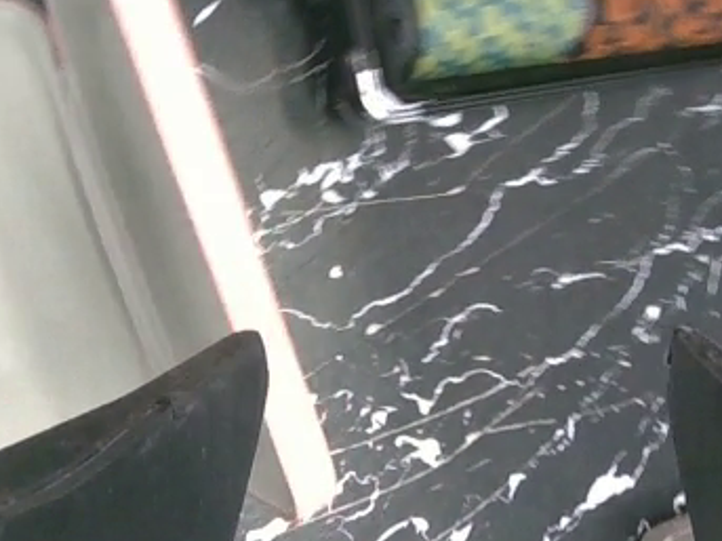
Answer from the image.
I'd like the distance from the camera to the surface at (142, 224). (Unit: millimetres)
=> 260 millimetres
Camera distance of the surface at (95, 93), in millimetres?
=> 250 millimetres
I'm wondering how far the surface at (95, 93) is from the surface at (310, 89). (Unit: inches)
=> 3.2 inches
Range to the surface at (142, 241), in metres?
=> 0.269 metres
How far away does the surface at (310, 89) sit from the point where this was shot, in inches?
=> 12.0 inches
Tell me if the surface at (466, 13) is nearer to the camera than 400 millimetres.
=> yes
